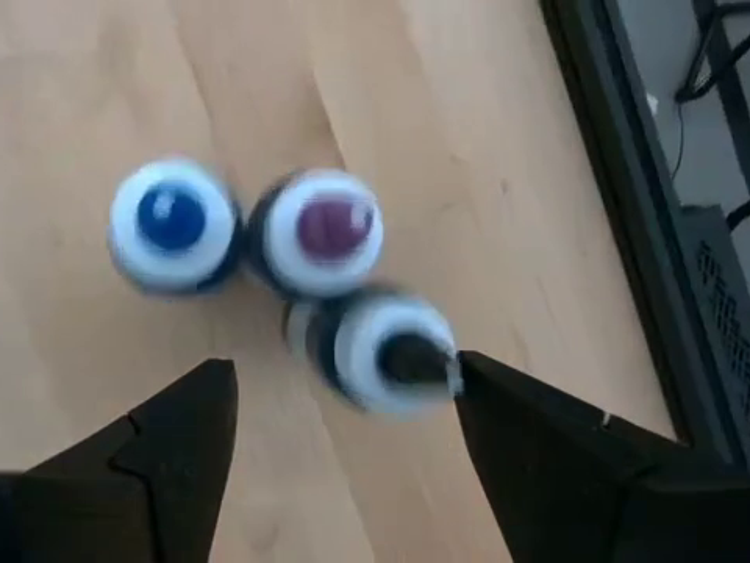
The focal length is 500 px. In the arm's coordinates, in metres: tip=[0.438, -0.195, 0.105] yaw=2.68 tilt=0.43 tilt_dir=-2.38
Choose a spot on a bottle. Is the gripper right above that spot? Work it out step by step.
Bottle: at (177, 244)
Going straight down, the gripper lands at: (336, 361)
Gap right in the picture ~ -0.038 m
Gap up in the picture ~ 0.026 m
Picture right, in the arm's axes = (cos(yaw), sin(yaw)) = (cos(2.68), sin(2.68)) = (-0.895, 0.445)
Picture up, in the arm's axes = (-sin(yaw), cos(yaw)) = (-0.445, -0.895)
Move = gap right * picture right + gap up * picture up = -0.038 * (-0.895, 0.445) + 0.026 * (-0.445, -0.895) = (0.022, -0.040) m
New position = tip + move = (0.438, -0.195) + (0.022, -0.040) = (0.460, -0.235) m
Length of the move = sqrt(0.022**2 + (-0.040)**2) = 0.046 m
Lined up (within 0.02 m)? 0.046 >= 0.02, so no
